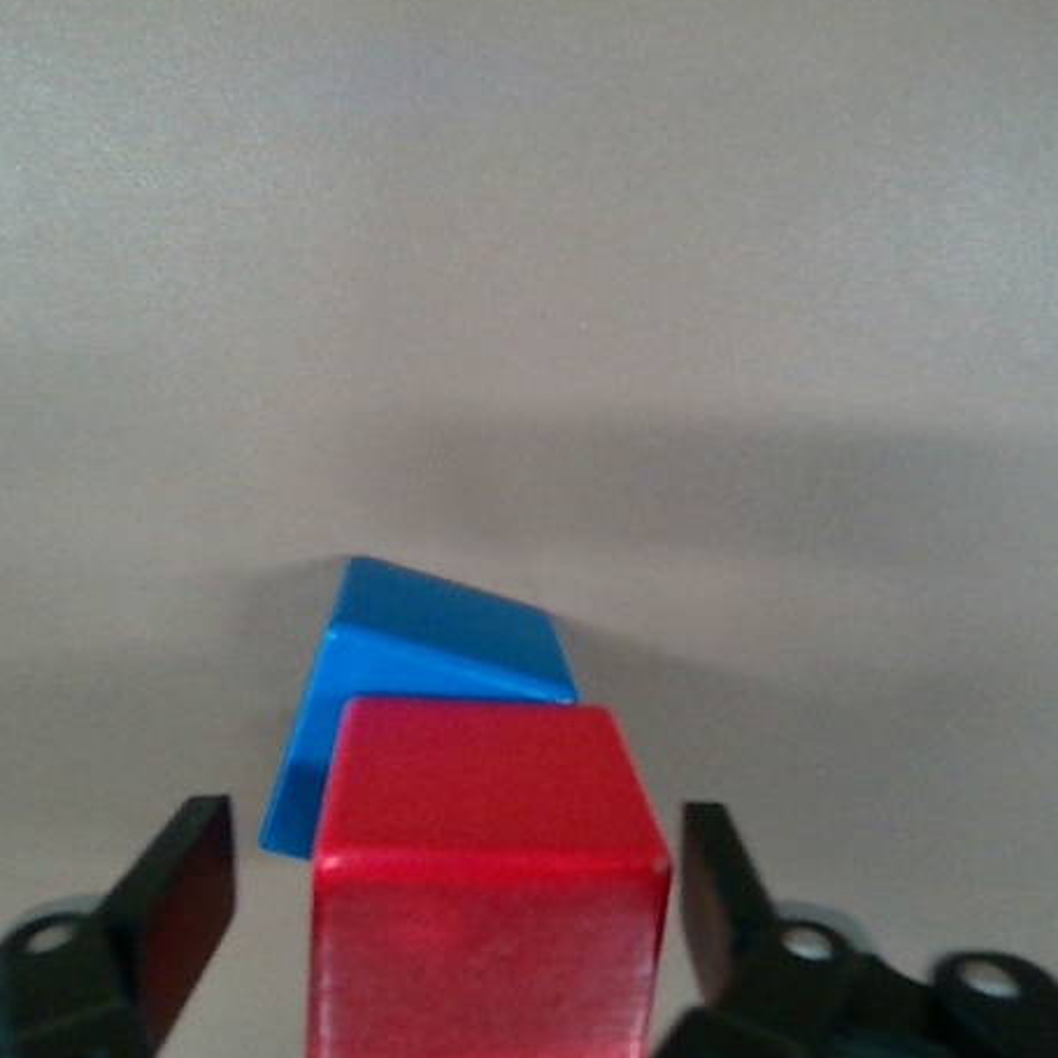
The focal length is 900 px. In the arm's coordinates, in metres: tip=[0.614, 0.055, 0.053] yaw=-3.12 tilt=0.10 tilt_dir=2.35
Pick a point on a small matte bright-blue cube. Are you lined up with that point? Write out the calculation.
Small matte bright-blue cube: pixel (438, 626)
Spot straight below the gripper: (465, 835)
Offset right in the image ~ -0.004 m
Offset up in the image ~ 0.031 m
Image right, in the arm's axes = (cos(yaw), sin(yaw)) = (cos(-3.12), sin(-3.12)) = (-1.000, -0.022)
Image up, in the arm's axes = (-sin(yaw), cos(yaw)) = (0.022, -1.000)
Move = offset right * image right + offset up * image up = -0.004 * (-1.000, -0.022) + 0.031 * (0.022, -1.000) = (0.005, -0.031) m
Goal = tip + move = (0.614, 0.055) + (0.005, -0.031) = (0.619, 0.024) m
Distance to move = sqrt(0.005**2 + (-0.031)**2) = 0.031 m
Lined up (within 0.02 m)? 0.031 >= 0.02, so no
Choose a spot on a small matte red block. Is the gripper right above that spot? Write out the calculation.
Small matte red block: pixel (484, 880)
Spot straight below the gripper: (465, 835)
Offset right in the image ~ 0.002 m
Offset up in the image ~ 0.017 m, ignoring height (the point only appears below the landing spot because of the viewpoint)
Image right, in the arm's axes = (cos(yaw), sin(yaw)) = (cos(-3.12), sin(-3.12)) = (-1.000, -0.022)
Image up, in the arm's axes = (-sin(yaw), cos(yaw)) = (0.022, -1.000)
Move = offset right * image right + offset up * image up = 0.002 * (-1.000, -0.022) + 0.017 * (0.022, -1.000) = (-0.002, -0.017) m
Goal = tip + move = (0.614, 0.055) + (-0.002, -0.017) = (0.612, 0.038) m
Distance to move = sqrt((-0.002)**2 + (-0.017)**2) = 0.017 m
Lined up (within 0.02 m)? 0.017 < 0.02, so yes
